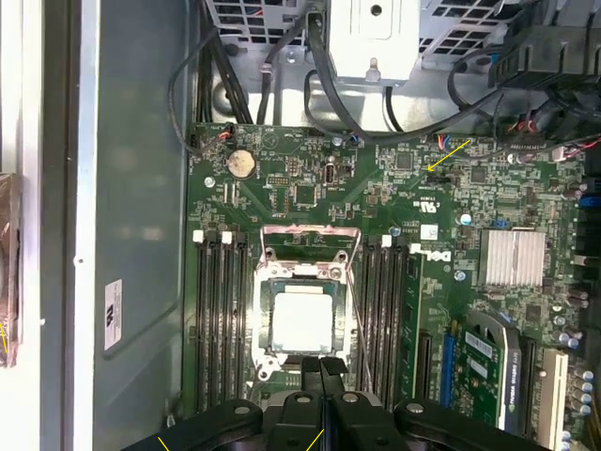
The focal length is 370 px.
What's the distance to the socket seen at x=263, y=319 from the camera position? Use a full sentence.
From the look of it, the socket seen at x=263, y=319 is 29cm from the camera.
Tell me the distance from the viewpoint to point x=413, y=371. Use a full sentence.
Relative to the camera, point x=413, y=371 sits at a depth of 26cm.
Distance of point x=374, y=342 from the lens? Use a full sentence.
The depth of point x=374, y=342 is 29cm.
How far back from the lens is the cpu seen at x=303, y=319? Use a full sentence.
Looking through the camera, the cpu seen at x=303, y=319 is about 28cm away.
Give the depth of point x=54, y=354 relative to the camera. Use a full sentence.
Looking through the camera, point x=54, y=354 is about 13cm away.
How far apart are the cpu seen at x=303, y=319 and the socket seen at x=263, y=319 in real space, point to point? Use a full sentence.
The Euclidean distance from the cpu seen at x=303, y=319 to the socket seen at x=263, y=319 measures 3cm.
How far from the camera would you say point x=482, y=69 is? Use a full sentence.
Measured from the camera, point x=482, y=69 is 30cm away.
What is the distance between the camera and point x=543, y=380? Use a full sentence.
From where the picture was taken, point x=543, y=380 is about 29cm away.
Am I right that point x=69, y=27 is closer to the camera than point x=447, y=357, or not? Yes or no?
Yes.
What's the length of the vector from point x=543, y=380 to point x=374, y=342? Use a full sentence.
Point x=543, y=380 and point x=374, y=342 are 14cm apart.
